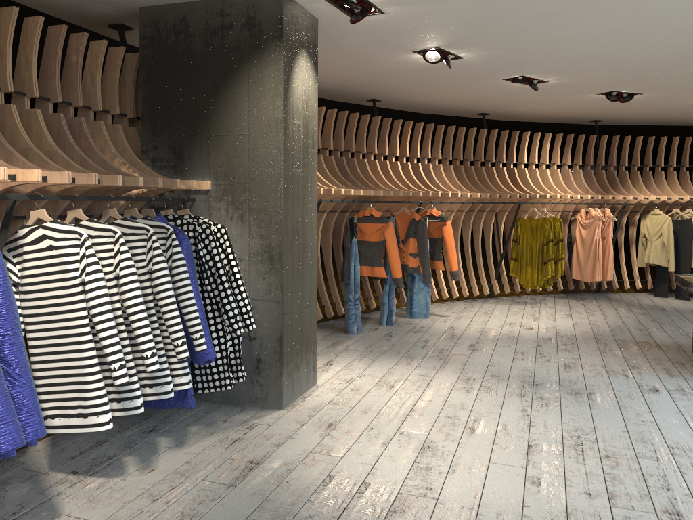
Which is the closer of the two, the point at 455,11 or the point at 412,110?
the point at 455,11

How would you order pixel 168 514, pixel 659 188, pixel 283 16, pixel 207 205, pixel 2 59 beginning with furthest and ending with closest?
pixel 659 188 → pixel 207 205 → pixel 283 16 → pixel 2 59 → pixel 168 514

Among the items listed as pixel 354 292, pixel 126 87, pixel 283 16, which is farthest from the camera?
pixel 354 292

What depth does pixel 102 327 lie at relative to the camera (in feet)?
9.10

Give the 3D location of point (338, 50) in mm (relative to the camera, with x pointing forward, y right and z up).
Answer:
(5390, -76, 1789)

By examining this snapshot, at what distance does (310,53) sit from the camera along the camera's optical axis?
14.3ft

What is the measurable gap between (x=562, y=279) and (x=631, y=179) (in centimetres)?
249

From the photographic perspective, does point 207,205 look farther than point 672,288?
No

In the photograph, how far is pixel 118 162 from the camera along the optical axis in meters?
4.12

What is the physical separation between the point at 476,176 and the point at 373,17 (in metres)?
4.88

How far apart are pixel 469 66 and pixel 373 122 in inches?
74.8

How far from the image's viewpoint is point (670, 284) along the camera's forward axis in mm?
10945

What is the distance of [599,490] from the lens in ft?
9.77

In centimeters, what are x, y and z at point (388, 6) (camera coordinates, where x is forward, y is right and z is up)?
(417, 29, 169)

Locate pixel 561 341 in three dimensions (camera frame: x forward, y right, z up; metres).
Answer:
(6.21, 2.22, -0.95)

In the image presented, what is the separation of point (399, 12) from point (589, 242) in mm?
5745

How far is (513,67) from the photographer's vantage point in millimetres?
5998

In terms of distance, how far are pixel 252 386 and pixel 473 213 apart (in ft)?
17.8

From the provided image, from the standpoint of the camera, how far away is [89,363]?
2839 millimetres

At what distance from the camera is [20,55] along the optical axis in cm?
364

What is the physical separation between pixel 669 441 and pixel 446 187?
516 centimetres

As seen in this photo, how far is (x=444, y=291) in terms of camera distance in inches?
332

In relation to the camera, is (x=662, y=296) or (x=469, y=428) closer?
(x=469, y=428)
